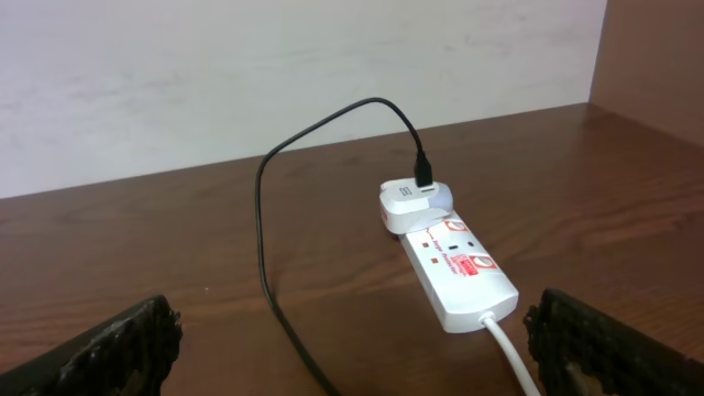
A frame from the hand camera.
| pale plain wall (x, y) | (x=221, y=66) |
| the white adapter depth from viewpoint | 34 centimetres. |
| depth reading for point (x=557, y=309) | 8 centimetres. |
